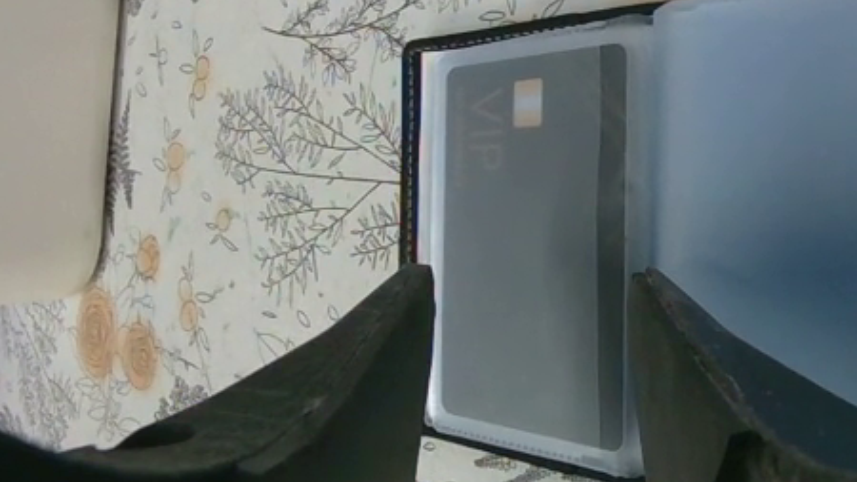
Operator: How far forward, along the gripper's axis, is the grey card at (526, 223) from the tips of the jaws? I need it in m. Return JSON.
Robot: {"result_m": 0.032}
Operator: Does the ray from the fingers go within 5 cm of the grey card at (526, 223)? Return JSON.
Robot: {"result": true}
